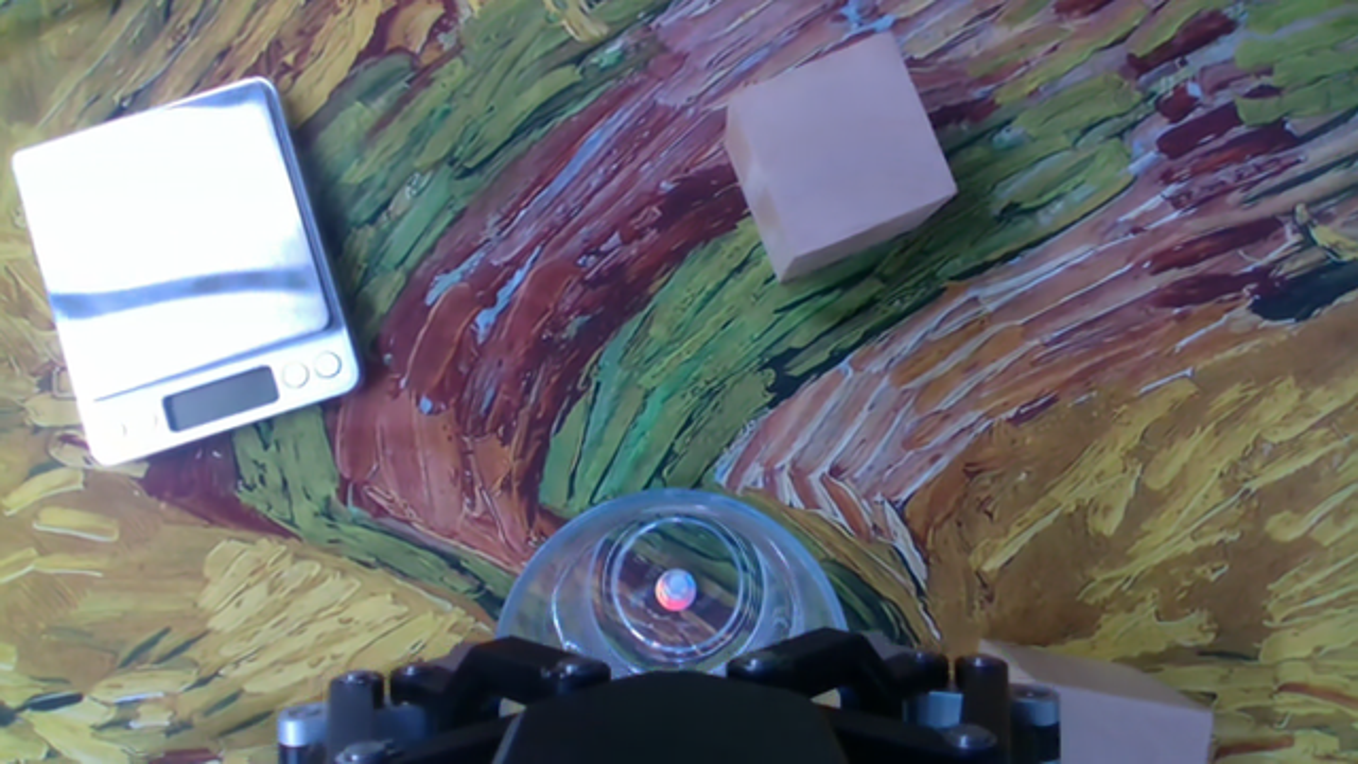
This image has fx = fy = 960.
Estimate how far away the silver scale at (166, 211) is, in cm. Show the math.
Real span ≈ 12.4 cm
Edges: (136, 116), (231, 426)
Span in pixels = sqrt((231 - 136)^2 + (426 - 116)^2) = 324 px
Distance from the camera = focal length * real span / span in pixels = 960 * 12.4 / 324 = 36.7 cm
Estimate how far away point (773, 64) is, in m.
0.375
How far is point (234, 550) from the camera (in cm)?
36.8
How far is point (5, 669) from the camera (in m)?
0.366
